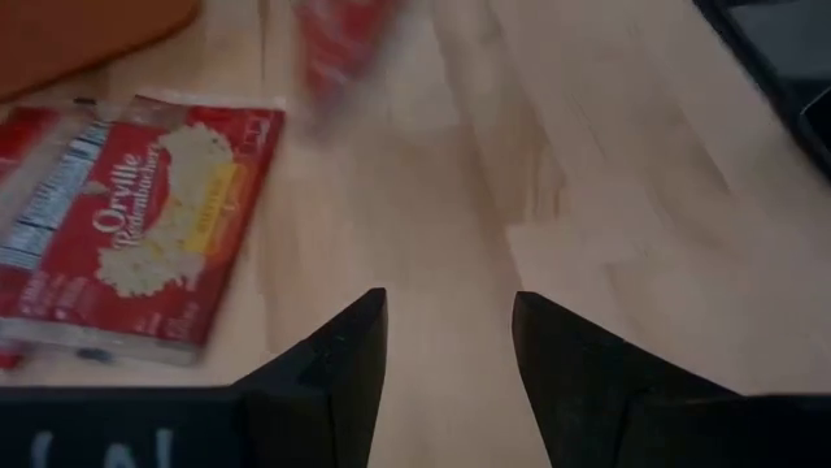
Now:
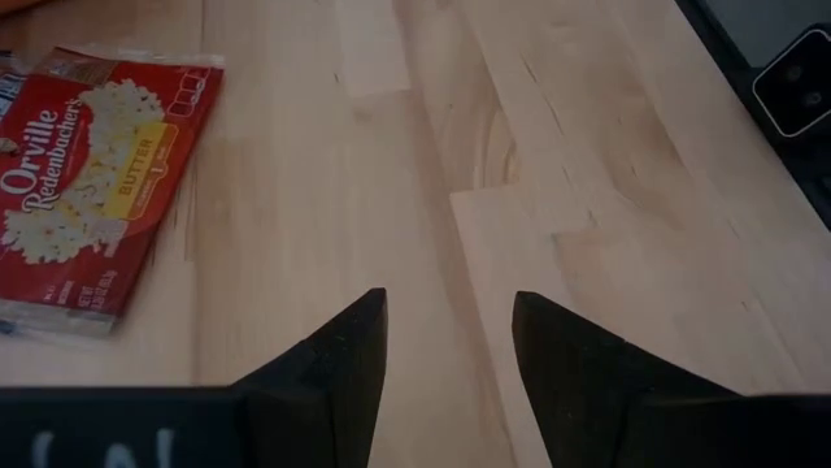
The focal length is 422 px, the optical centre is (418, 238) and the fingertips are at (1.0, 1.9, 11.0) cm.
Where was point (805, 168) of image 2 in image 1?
out of view
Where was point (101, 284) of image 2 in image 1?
[185, 315]
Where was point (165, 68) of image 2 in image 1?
[233, 111]
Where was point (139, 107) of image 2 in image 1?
[211, 148]
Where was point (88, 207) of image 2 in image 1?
[171, 243]
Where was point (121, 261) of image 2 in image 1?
[201, 294]
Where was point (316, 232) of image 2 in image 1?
[378, 264]
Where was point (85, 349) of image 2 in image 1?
[170, 376]
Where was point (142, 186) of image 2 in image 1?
[216, 223]
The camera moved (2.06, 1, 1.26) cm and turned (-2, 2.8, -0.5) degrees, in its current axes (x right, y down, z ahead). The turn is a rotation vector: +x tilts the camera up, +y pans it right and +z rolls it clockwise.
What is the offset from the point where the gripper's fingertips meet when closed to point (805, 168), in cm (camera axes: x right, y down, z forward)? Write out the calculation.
Same point in image 1: out of view, so can't triangulate
Depth ≈ 23.8 cm
Right of the camera ≈ 22.1 cm
Down from the camera ≈ -4.0 cm
From the fingertips = (right, down, depth) − fingertips = (22.1, -4.0, 23.8) − (1.0, 1.9, 11.0) = (21.1, -5.9, 12.8) cm
Would the fingertips close on that exact spot? no
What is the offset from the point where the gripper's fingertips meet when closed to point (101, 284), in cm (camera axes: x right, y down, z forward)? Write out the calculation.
Same point in image 1: (185, 315)
Lens distortion: small
Corrected for the turn = (185, 315) rotated by (2, -2.8, 0.5) degrees = (158, 300)
Shift in x = 158 − 101 = 57 px
Pixels from centre = 158 − 418 = -260 px
Depth = (focal length × move right − pixels from centre × move ahead) / shift = (422 × 2.06 − (-260) × 1.26) / 57 = (869.32 − (-327.6)) / 57 = 1196.92 / 57 = 21.0 cm
Right of the camera = (x − centre x) × depth / focal length = (101 − 418) × 21.0 / 422 = -15.8 cm
Down from the camera = (y − centre y) × depth / focal length = (284 − 238) × 21.0 / 422 = 2.3 cm
From the fingertips = (right, down, depth) − fingertips = (-15.8, 2.3, 21.0) − (1.0, 1.9, 11.0) = (-16.8, 0.4, 10.0) cm
Would the fingertips close on that exact spot? no
